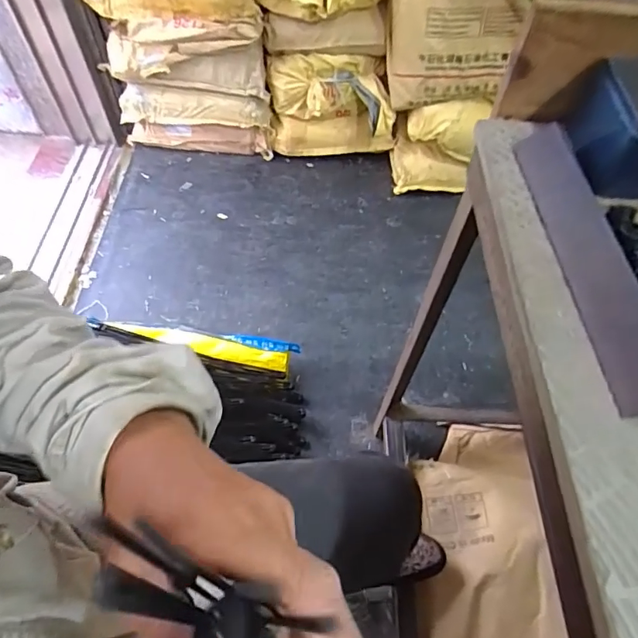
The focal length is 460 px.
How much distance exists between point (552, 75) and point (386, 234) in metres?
1.064

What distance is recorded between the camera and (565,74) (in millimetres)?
390

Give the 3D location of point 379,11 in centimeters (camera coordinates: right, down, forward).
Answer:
(17.2, -87.3, 131.9)

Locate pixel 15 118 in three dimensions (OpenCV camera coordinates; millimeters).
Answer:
(-1139, -755, 1747)

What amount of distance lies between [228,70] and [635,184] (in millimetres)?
1312

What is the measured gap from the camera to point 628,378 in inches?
10.88

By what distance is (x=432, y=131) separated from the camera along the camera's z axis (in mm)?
1418

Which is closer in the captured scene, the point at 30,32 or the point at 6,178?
the point at 30,32

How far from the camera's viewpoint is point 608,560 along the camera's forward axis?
0.227 metres

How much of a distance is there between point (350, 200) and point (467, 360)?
2.136 ft

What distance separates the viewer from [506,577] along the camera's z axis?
808 millimetres

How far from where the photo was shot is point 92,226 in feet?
4.882

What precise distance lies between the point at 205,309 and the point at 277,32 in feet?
2.820

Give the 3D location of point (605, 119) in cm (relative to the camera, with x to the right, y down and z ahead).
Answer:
(23.6, -16.4, 38.2)

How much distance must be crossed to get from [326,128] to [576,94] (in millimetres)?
1260

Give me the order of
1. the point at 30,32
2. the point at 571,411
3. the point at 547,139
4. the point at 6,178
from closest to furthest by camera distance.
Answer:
the point at 571,411 < the point at 547,139 < the point at 30,32 < the point at 6,178

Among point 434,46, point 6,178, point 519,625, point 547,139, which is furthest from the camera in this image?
point 6,178

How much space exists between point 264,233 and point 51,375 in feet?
4.153

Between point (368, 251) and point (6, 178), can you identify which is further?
point (6, 178)

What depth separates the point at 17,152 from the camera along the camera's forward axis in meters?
1.780

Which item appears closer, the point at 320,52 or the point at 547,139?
the point at 547,139

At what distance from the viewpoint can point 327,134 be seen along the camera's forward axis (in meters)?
1.570

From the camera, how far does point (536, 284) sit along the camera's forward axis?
1.047 feet
